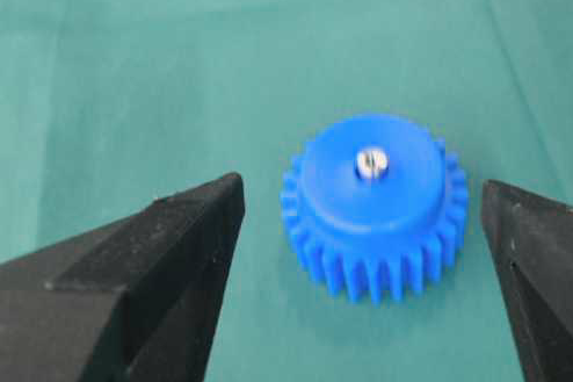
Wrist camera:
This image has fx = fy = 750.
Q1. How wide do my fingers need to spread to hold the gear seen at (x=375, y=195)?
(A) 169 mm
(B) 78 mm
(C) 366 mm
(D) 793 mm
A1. (B) 78 mm

